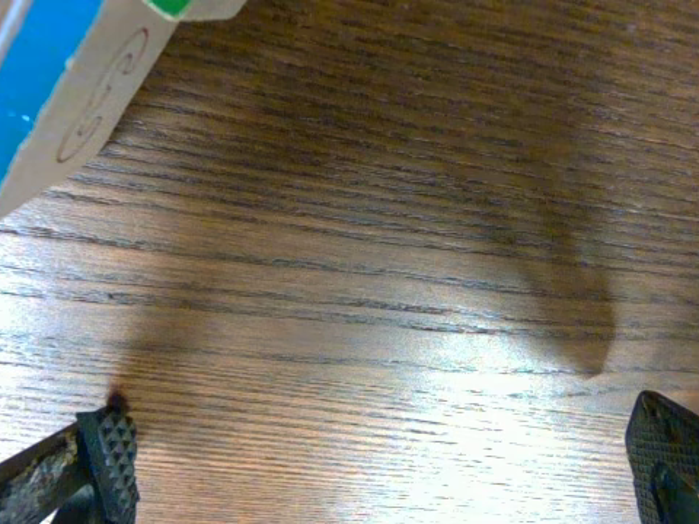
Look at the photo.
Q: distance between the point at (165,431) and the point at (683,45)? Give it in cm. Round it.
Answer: 12
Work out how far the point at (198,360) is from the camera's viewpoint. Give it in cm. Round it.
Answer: 9
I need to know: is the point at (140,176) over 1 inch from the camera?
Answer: Yes.
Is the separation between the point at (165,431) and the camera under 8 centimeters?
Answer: No.
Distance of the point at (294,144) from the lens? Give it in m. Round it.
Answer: 0.08
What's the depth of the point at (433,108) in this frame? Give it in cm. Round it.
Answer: 7
